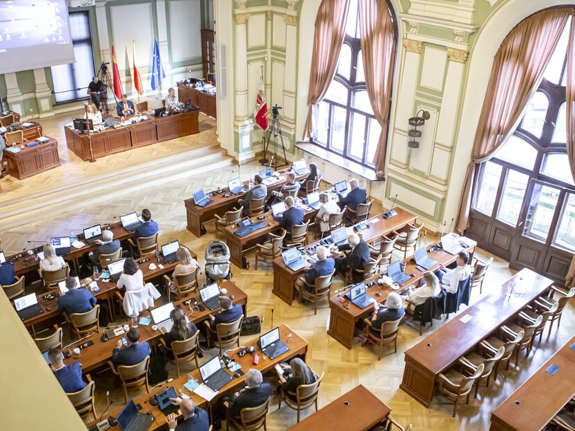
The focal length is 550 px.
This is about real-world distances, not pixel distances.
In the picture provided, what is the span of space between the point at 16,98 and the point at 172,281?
9928 mm

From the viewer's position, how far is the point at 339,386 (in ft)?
25.7

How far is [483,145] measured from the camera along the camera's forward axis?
1042cm

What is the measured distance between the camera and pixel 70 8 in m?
15.7

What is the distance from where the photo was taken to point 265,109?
13848 mm

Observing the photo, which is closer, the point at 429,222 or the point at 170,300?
the point at 170,300

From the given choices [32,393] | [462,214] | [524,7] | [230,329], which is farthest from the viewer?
[462,214]

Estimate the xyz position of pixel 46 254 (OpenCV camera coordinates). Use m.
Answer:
(-3.80, 0.61, 8.62)

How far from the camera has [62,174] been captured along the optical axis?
12892mm

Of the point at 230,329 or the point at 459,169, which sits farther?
the point at 459,169

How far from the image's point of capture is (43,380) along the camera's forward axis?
84.5 inches

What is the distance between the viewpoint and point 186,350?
7528mm

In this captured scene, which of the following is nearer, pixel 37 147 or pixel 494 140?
pixel 494 140

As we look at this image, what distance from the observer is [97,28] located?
16.4 meters

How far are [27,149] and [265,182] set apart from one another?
5.60 metres

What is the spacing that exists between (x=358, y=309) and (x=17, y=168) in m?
8.75

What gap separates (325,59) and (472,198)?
4.67m

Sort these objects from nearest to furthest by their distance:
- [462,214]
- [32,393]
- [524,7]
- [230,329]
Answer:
1. [32,393]
2. [230,329]
3. [524,7]
4. [462,214]

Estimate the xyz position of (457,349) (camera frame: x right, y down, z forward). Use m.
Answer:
(2.29, 1.82, 7.56)

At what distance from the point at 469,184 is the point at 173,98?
8386 mm

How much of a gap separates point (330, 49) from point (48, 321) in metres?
8.38

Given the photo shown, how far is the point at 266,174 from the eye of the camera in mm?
12124

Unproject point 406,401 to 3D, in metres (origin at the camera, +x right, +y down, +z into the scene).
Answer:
(1.62, 2.54, 7.61)
